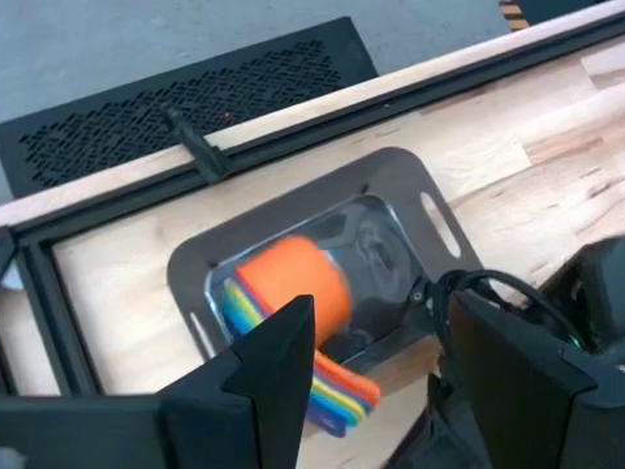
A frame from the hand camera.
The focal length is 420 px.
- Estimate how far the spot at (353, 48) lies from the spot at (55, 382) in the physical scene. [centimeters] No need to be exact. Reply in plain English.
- About 66 cm, straight-line.
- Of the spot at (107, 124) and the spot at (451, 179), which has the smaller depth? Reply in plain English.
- The closer one is the spot at (451, 179).
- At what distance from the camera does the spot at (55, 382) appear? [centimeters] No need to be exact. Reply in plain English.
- Approximately 33 cm.
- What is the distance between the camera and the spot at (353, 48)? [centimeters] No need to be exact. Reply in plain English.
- It's roughly 74 cm from the lens.
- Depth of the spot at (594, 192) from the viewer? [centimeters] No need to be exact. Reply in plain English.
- The depth is 41 cm.
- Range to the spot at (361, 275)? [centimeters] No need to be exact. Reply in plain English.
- Around 36 cm.
